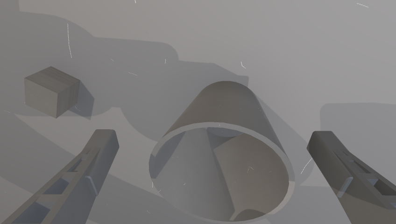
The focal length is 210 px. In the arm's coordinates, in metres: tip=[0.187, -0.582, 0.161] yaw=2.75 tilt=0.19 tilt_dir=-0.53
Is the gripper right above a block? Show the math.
Block: at (51, 91)
Where the gripper would land: (223, 88)
Offset right in the picture ≈ -0.141 m
Offset up in the picture ≈ -0.007 m
Picture right, in the arm's axes = (cos(yaw), sin(yaw)) = (cos(2.75), sin(2.75)) = (-0.924, 0.382)
Picture up, in the arm's axes = (-sin(yaw), cos(yaw)) = (-0.382, -0.924)
Move = offset right * picture right + offset up * picture up = -0.141 * (-0.924, 0.382) + (-0.007) * (-0.382, -0.924) = (0.133, -0.047) m
Target = tip + move = (0.187, -0.582) + (0.133, -0.047) = (0.320, -0.629) m
Length of the move = sqrt(0.133^2 + (-0.047)^2) = 0.141 m
Lined up (within 0.02 m)? 0.141 >= 0.02, so no
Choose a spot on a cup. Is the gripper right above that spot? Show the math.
Cup: at (223, 159)
Where the gripper would land: (223, 88)
Offset right in the picture ≈ 0.005 m
Offset up in the picture ≈ -0.057 m
Picture right, in the arm's axes = (cos(yaw), sin(yaw)) = (cos(2.75), sin(2.75)) = (-0.924, 0.382)
Picture up, in the arm's axes = (-sin(yaw), cos(yaw)) = (-0.382, -0.924)
Move = offset right * picture right + offset up * picture up = 0.005 * (-0.924, 0.382) + (-0.057) * (-0.382, -0.924) = (0.017, 0.055) m
Target = tip + move = (0.187, -0.582) + (0.017, 0.055) = (0.204, -0.527) m
Length of the move = sqrt(0.017^2 + 0.055^2) = 0.058 m
Lined up (within 0.02 m)? 0.058 >= 0.02, so no
